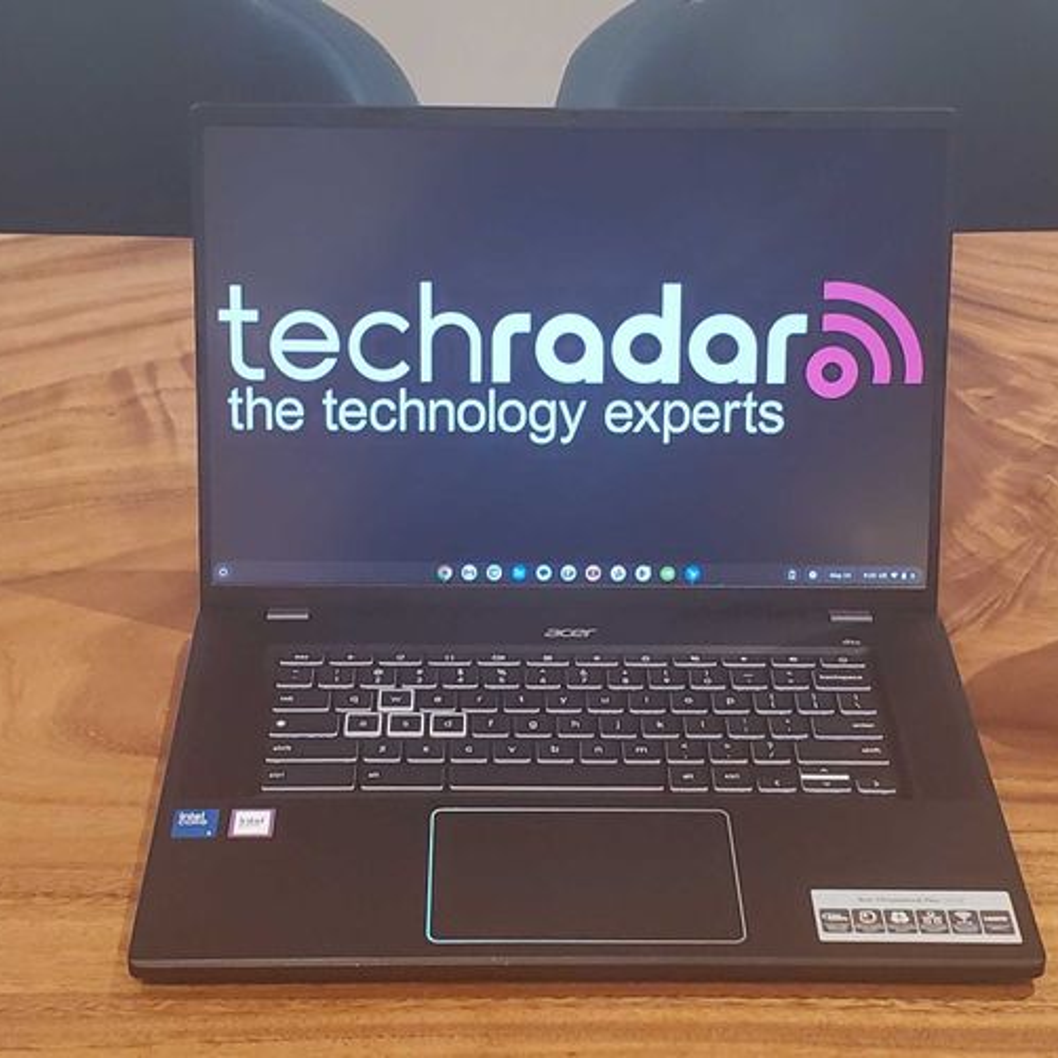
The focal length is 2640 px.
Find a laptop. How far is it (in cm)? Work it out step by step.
Position in the image: (576, 555)
Edges: (538, 114), (605, 972)
Size in pixels = √((605 - 538)² + (972 - 114)²) = 861 px
Physical size ≈ 39.7 cm
Distance = focal length × physical size / size in pixels = 2640 × 39.7 / 861 = 121.7 cm
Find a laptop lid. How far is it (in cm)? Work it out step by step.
Position in the image: (572, 350)
Edges: (201, 350), (941, 355)
Size in pixels = √((941 - 201)² + (355 - 350)²) = 740 px
Physical size ≈ 34.4 cm
Distance = focal length × physical size / size in pixels = 2640 × 34.4 / 740 = 122.7 cm
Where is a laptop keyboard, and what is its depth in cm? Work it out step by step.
Position in the image: (574, 719)
Edges: (270, 719), (888, 726)
Size in pixels = √((888 - 270)² + (726 - 719)²) = 618 px
Physical size ≈ 27.7 cm
Distance = focal length × physical size / size in pixels = 2640 × 27.7 / 618 = 118.3 cm
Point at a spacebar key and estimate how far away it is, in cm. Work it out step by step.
Position in the image: (559, 778)
Edges: (447, 776), (662, 778)
Size in pixels = √((662 - 447)² + (778 - 776)²) = 215 px
Physical size ≈ 9.4 cm
Distance = focal length × physical size / size in pixels = 2640 × 9.4 / 215 = 115.4 cm
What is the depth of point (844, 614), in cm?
124.8
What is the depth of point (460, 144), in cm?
121.3
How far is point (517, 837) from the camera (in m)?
1.122
